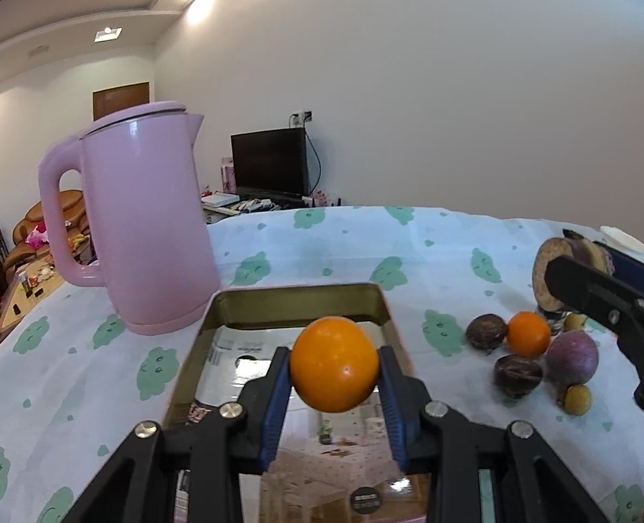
> What's the distance to point (141, 244) from the camera position in metres? Roughly is fine.
About 0.24m.
> What's the range from the camera to point (145, 134) in metres? Roughly is fine.
Around 0.21m.
> i need the depth for point (507, 206)
Give it in metres. Roughly is fine.
About 1.13m from the camera.
> whether point (232, 408) is farther from the viewer than point (322, 292)
(Y/N)
N
> Say the depth of point (189, 206). Give it in metres. Roughly is fine.
Looks like 0.27m.
> What depth would a depth sensor at the camera report for point (411, 198) in metres? Roughly is fine.
It's roughly 1.46m from the lens.
